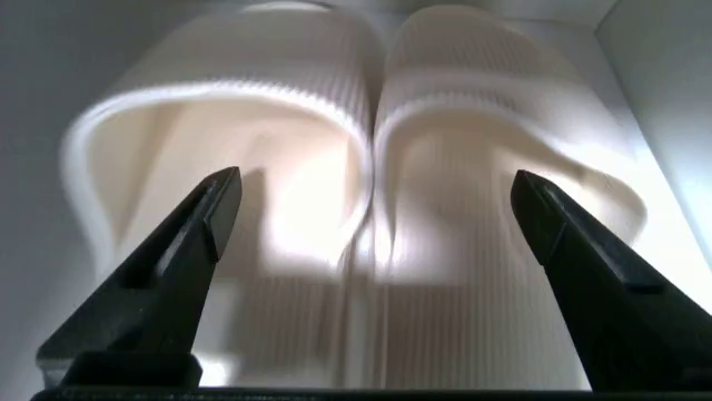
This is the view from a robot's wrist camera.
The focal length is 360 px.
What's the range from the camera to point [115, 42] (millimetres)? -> about 202 millimetres
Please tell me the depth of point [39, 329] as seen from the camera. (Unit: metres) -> about 0.146 metres
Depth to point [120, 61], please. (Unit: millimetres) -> about 198 millimetres
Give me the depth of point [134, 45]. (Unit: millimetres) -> about 204 millimetres
